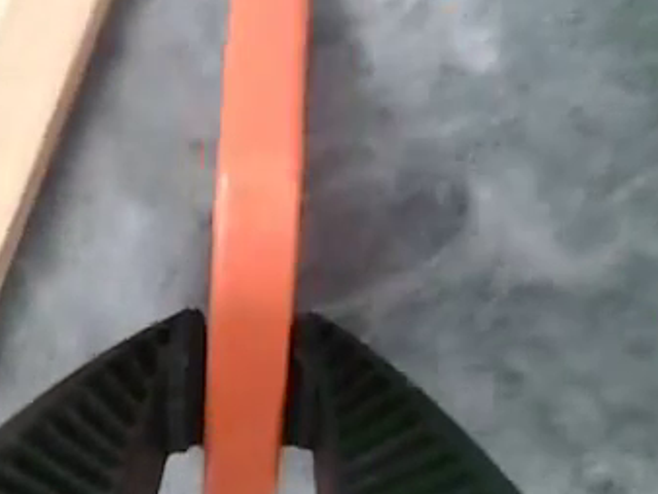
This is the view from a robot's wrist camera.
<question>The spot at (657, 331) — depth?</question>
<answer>about 5.0in</answer>
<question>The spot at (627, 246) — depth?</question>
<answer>about 4.9in</answer>
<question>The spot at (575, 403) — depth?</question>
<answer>about 5.1in</answer>
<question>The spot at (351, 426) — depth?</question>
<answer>about 4.0in</answer>
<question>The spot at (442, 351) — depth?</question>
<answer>about 5.0in</answer>
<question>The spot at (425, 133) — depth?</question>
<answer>about 4.7in</answer>
